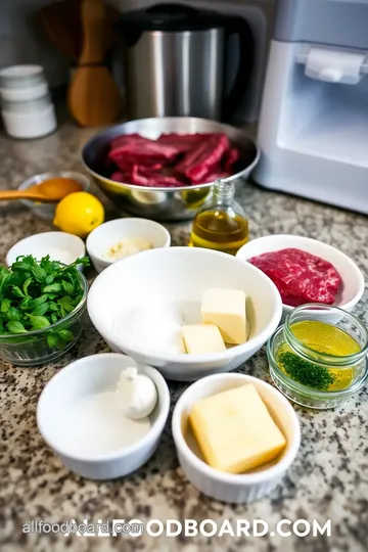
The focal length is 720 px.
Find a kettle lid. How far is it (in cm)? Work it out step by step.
Location: (170, 19)
Edge pixels: (117, 21), (225, 18)
Size in the image = √((225 - 117)² + (21 - 18)²) = 108 px
Real size ≈ 15.0 cm
Depth = focal length × real size / size in the image = 720 × 15.0 / 108 = 100.0 cm
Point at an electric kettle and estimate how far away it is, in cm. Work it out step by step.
Location: (183, 61)
Edge pixels: (123, 53), (249, 72)
Size in the image = √((249 - 123)² + (72 - 53)²) = 127 px
Real size ≈ 18.2 cm
Depth = focal length × real size / size in the image = 720 × 18.2 / 127 = 103.2 cm
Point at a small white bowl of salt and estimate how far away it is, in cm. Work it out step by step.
Location: (103, 415)
Edge pixels: (44, 439), (168, 389)
Size in the image = √((168 - 44)² + (439 - 389)²) = 134 px
Real size ≈ 11.8 cm
Depth = focal length × real size / size in the image = 720 × 11.8 / 134 = 63.4 cm
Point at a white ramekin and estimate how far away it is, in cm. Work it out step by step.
Location: (91, 383)
Edge pixels: (62, 369), (140, 466)
Size in the image = √((140 - 62)² + (466 - 369)²) = 124 px
Real size ≈ 11.0 cm
Depth = focal length × real size / size in the image = 720 × 11.0 / 124 = 63.9 cm
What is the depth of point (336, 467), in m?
0.632
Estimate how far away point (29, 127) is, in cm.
112.0
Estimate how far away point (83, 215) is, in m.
0.848
